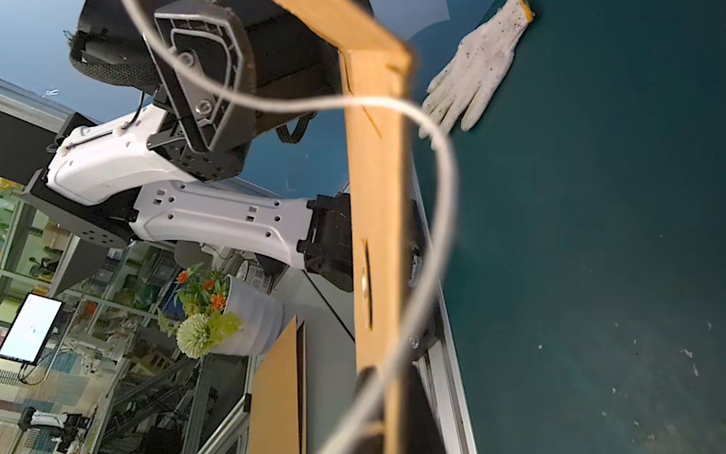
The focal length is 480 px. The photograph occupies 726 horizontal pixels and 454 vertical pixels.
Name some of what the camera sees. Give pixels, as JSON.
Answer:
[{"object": "loose white string", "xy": [442, 200]}]

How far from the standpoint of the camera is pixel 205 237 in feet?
1.808

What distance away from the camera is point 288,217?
0.545m

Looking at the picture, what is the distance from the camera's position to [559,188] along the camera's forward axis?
1.486 ft

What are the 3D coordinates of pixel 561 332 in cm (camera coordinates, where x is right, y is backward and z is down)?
(16.4, -41.1, 7.7)

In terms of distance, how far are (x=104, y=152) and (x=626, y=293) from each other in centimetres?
47.4

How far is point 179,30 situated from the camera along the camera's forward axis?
0.210 m

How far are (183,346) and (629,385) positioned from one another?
74.4cm

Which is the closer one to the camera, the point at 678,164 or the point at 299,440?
the point at 678,164

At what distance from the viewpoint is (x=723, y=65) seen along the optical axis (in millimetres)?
339

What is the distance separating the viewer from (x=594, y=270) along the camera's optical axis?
0.398 metres

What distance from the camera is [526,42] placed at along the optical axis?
22.22 inches

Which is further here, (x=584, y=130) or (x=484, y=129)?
(x=484, y=129)

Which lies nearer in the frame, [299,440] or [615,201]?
[615,201]

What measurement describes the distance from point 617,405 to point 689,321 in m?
0.074

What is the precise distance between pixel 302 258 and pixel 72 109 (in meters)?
0.546

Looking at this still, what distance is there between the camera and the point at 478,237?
54.1 centimetres

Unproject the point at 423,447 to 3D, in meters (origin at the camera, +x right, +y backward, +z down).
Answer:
(0.009, -0.079, 0.030)
